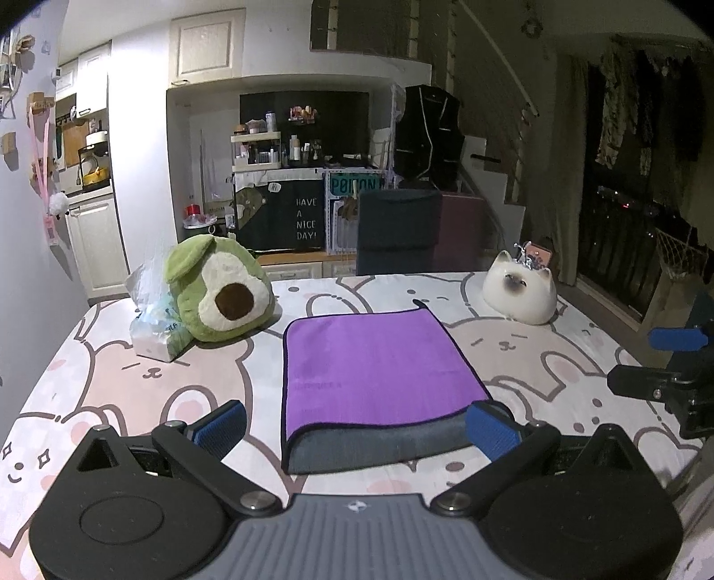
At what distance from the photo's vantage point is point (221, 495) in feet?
0.20

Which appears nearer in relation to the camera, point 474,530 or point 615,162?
point 474,530

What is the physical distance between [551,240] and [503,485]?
3.47 m

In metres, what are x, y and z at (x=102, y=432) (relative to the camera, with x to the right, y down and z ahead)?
(-0.078, 0.033, 0.077)

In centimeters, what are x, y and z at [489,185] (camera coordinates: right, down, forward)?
(99.0, -103.9, 216.6)

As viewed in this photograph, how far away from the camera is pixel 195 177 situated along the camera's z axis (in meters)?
2.11

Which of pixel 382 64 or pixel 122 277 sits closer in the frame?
pixel 382 64

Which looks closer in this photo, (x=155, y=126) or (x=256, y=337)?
(x=256, y=337)

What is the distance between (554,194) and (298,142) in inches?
94.13

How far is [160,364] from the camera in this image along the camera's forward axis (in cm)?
48.6

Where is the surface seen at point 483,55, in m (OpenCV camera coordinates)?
(0.901, -1.917, 1.641)

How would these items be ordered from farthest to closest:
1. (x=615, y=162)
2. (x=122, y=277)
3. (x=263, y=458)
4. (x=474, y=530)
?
(x=122, y=277) → (x=615, y=162) → (x=263, y=458) → (x=474, y=530)

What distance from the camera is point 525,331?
611 millimetres

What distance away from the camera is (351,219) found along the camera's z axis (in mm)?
2155

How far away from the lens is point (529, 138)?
2005 millimetres

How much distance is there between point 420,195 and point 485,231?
129.0 centimetres

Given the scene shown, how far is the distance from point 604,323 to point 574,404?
2.33 m

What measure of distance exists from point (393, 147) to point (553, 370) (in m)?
1.84

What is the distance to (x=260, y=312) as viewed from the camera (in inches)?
22.26

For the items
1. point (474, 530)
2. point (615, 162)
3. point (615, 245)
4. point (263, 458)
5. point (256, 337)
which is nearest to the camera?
point (474, 530)

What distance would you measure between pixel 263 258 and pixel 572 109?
3.02m

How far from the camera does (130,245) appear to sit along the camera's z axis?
187.1 cm

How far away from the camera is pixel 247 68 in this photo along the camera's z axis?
4.754 ft
